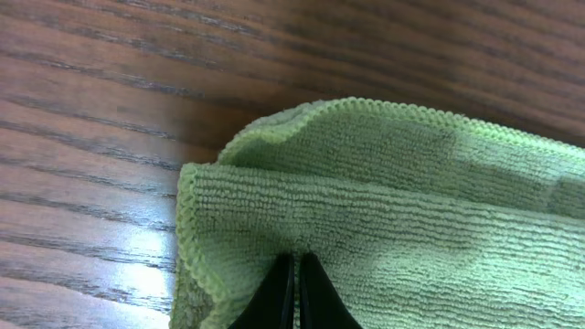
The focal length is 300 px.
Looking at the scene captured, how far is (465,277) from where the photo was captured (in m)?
0.105

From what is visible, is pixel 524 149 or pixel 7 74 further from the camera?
pixel 524 149

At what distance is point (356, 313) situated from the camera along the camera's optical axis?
0.335ft

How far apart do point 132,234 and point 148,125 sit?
0.111 feet

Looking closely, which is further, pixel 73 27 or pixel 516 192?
pixel 516 192

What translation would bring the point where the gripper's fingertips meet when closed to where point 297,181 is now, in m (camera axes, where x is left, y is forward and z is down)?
(-0.002, -0.004, -0.029)

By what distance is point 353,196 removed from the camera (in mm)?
94

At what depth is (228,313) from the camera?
8.0cm

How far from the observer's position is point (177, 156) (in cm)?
8.7

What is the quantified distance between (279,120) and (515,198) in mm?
89

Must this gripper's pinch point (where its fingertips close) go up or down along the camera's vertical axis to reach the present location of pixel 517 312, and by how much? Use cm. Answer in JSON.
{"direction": "down", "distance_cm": 2.2}

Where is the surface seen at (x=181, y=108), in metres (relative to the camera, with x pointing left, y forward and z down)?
(0.032, 0.085, -0.016)

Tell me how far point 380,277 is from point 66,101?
4.30 inches

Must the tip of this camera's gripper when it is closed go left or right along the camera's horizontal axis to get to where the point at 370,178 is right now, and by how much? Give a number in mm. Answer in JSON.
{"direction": "right", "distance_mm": 26}

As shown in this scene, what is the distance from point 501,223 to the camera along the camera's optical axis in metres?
0.101

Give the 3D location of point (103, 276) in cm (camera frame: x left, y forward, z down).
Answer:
(6.0, 9.2, 3.5)

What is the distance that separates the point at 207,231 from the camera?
87 mm

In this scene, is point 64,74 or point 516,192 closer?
point 64,74

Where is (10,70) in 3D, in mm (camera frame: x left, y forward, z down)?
(75, 77, -25)

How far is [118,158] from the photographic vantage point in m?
0.085

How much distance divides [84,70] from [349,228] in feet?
0.291

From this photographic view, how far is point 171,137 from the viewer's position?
0.086 m

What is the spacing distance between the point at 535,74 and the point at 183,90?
111 millimetres

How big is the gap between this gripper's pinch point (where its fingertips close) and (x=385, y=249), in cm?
3.2
